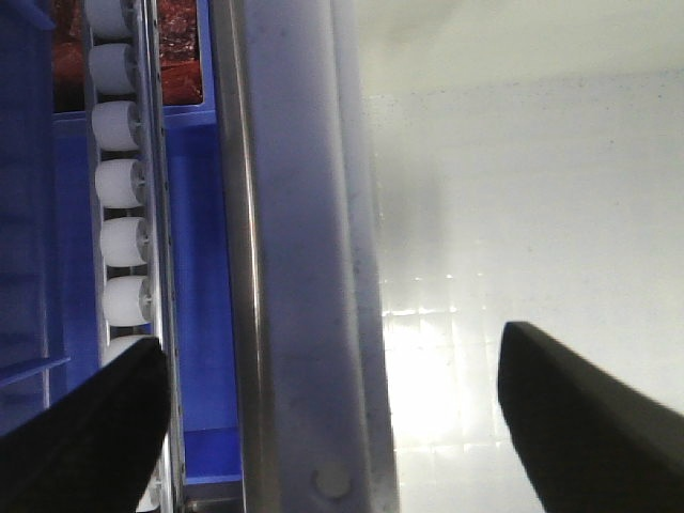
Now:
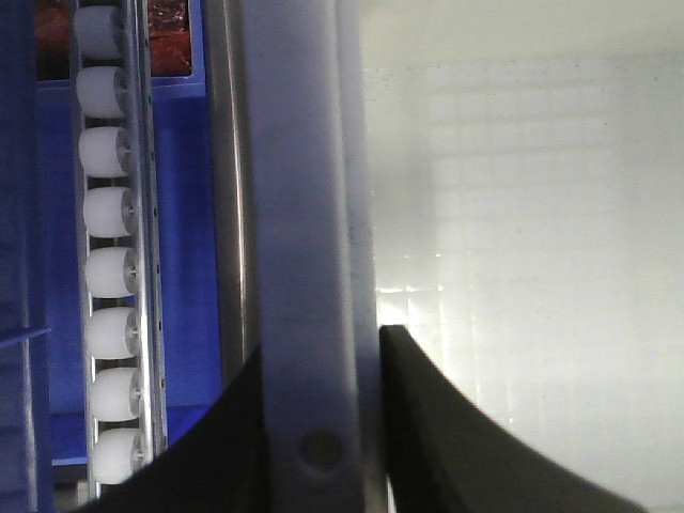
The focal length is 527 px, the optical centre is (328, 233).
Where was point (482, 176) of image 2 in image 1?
[489, 197]
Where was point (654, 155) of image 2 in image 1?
[661, 171]
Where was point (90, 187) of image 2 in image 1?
[106, 218]
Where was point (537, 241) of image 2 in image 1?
[546, 259]
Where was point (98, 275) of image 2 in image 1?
[115, 303]
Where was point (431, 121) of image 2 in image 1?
[437, 144]
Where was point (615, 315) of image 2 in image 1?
[628, 332]
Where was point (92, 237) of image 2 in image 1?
[109, 267]
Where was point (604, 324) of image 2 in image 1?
[618, 341]
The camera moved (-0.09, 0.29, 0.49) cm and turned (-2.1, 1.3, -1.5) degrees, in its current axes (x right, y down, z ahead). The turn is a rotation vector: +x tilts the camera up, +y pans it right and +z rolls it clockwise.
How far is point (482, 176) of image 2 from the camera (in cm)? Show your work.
Match in image 1: (489, 197)
Lens distortion: small
With the camera's turn undone = (489, 197) rotated by (2.1, -1.3, 1.5) degrees = (478, 182)
Parallax in y = 182 - 176 = 6 px, too small to triangulate
Depth by eye ≈ 30.0 cm
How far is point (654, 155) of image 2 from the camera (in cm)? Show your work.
Match in image 1: (661, 171)
Lens distortion: small
With the camera's turn undone = (661, 171) rotated by (2.1, -1.3, 1.5) degrees = (648, 161)
Parallax in x = 648 - 654 = -6 px, too small to triangulate
Depth by eye ≈ 30.4 cm
